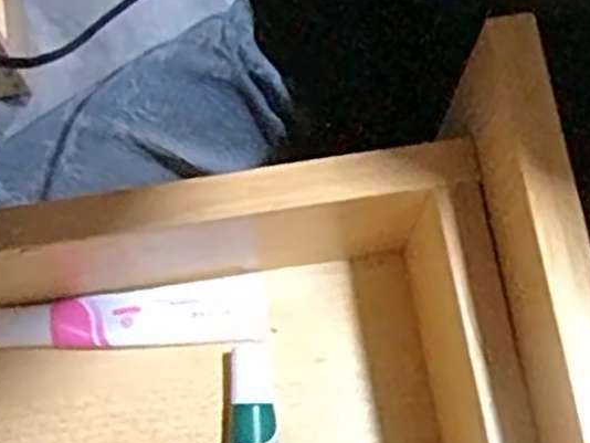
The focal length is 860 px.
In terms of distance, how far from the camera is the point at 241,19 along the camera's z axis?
0.539m

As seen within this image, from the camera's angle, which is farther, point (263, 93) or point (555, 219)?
point (263, 93)

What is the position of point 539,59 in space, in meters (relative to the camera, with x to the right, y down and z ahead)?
(0.079, -0.052, 0.290)

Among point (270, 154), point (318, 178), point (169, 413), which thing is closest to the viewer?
point (318, 178)

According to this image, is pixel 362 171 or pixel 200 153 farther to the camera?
pixel 200 153

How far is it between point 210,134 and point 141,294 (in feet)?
0.504

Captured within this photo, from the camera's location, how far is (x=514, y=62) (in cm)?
29.4

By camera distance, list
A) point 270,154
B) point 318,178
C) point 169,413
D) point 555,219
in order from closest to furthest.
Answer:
point 555,219 → point 318,178 → point 169,413 → point 270,154

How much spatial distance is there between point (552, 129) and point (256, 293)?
0.156m

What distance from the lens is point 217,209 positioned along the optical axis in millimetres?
318

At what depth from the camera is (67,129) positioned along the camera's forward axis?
525 mm

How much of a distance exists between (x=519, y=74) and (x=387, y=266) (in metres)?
0.126

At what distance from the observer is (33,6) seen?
42.51 inches

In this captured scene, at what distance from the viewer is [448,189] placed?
0.321 metres

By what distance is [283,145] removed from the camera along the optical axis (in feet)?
1.646

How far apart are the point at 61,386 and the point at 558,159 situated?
0.753 feet

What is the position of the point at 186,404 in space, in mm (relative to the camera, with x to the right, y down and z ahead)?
(-48, 81, 376)

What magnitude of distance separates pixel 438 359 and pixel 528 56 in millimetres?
146

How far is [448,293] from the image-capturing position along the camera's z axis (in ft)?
1.266

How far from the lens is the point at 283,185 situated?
0.323m

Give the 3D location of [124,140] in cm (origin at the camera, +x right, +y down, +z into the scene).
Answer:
(-10.1, -4.6, 51.4)

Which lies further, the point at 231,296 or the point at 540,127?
the point at 231,296

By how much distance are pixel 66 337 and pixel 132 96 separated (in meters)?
0.198
